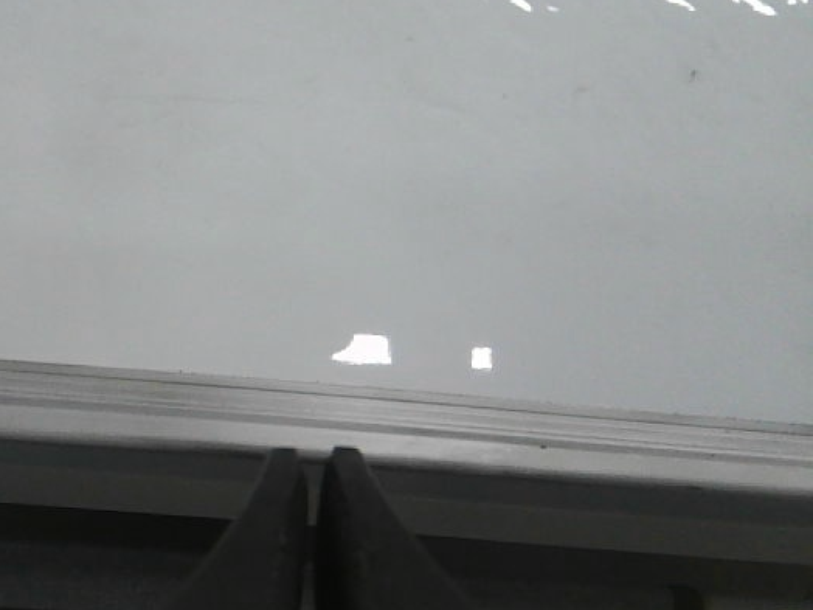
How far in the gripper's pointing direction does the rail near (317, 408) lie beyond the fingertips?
2.9 in

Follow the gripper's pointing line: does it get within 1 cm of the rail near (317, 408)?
No

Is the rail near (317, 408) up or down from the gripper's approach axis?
Down

